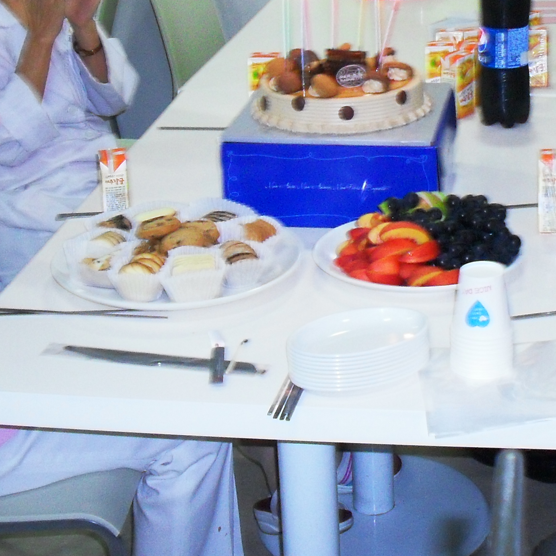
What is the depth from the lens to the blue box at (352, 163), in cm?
222.5
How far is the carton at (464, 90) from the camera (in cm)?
259.3
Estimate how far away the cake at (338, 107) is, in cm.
221.5
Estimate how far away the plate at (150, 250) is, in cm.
196.3
